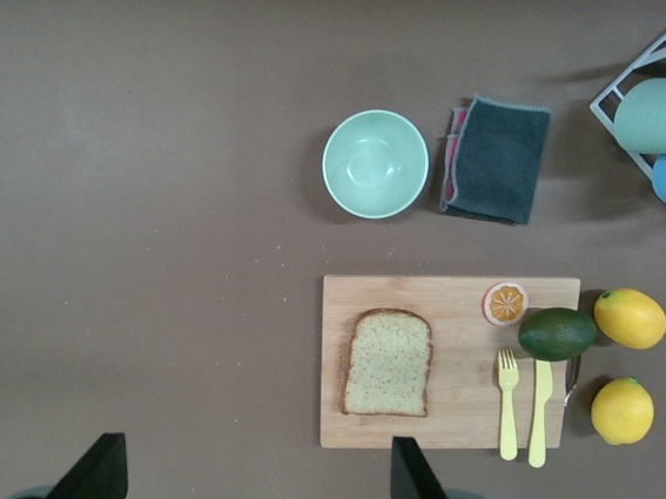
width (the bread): 10.1 centimeters
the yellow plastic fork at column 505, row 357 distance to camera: 58.7 centimeters
